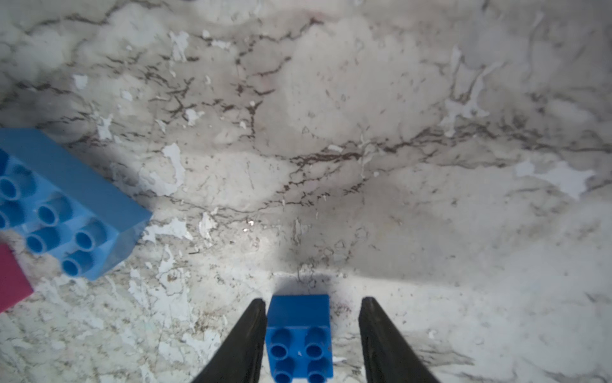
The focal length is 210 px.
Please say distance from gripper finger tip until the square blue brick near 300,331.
0.012 metres.
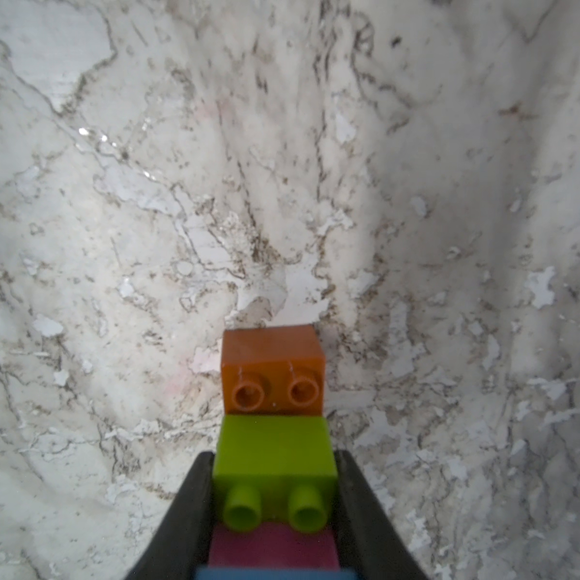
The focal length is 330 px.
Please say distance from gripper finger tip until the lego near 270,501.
0.014 metres.
